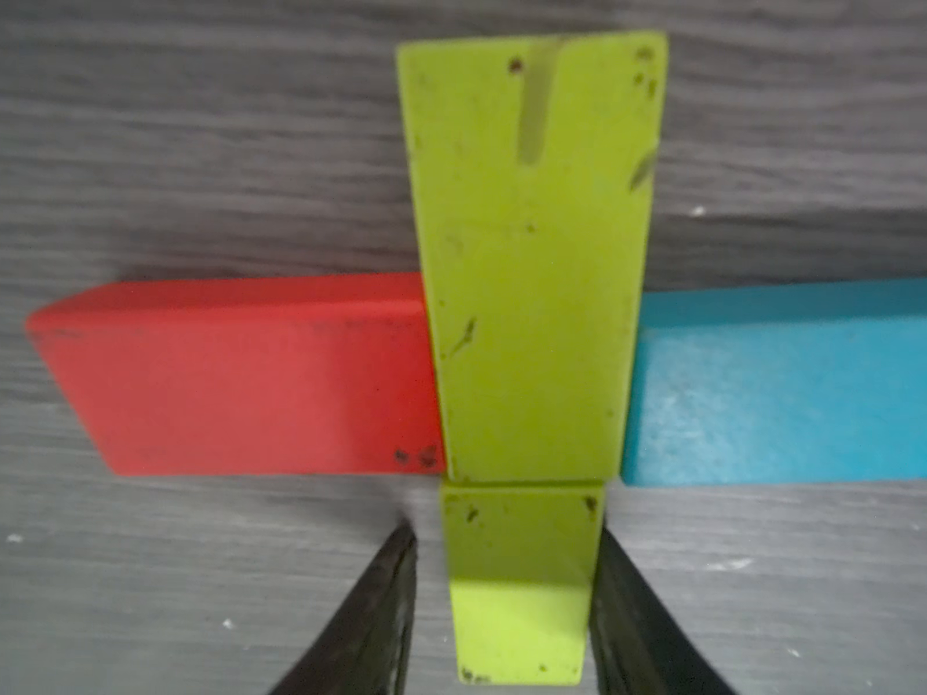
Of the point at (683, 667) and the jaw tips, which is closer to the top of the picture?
The jaw tips
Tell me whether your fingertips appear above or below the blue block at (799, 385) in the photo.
Below
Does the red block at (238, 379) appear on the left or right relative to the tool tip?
Left
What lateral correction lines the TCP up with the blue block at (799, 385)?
Right: 4.6cm
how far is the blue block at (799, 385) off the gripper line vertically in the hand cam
Up: 5.5cm
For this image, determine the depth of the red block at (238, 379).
Roughly 6.1cm
